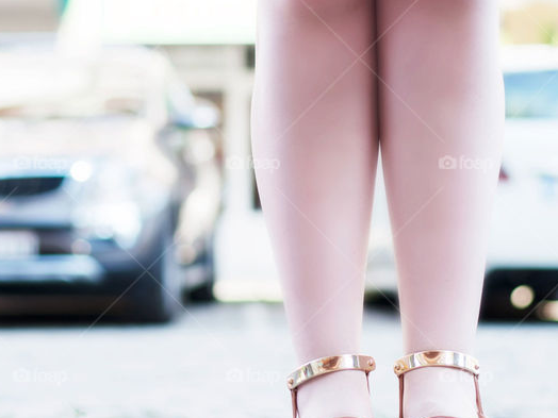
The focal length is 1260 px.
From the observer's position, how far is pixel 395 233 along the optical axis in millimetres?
2074

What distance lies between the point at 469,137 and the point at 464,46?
15cm

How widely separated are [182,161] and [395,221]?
17.2ft

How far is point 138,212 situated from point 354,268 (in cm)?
450

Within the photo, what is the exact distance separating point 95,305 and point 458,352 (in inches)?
244

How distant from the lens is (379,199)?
618 centimetres

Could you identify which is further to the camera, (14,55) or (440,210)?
(14,55)

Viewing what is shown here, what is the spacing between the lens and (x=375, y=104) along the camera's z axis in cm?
209

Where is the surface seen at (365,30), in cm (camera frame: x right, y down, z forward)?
(14, -29, 209)

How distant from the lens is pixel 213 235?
8.16 meters

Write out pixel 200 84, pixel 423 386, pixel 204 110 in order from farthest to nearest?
pixel 200 84 → pixel 204 110 → pixel 423 386

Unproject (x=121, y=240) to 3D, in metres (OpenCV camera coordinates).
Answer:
(-0.79, 0.16, 6.38)

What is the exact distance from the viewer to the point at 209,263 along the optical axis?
7.99 metres

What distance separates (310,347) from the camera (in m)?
1.99

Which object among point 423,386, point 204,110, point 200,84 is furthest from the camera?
point 200,84

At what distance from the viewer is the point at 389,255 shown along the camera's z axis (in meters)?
7.06

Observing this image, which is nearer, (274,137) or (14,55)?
(274,137)

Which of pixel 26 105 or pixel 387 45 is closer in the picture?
pixel 387 45

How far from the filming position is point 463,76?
205cm

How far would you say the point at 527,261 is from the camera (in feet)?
21.9

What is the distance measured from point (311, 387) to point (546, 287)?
17.1ft

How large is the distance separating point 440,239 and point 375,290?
591 cm

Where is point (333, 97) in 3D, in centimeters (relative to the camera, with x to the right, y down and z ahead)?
(9, -18, 203)
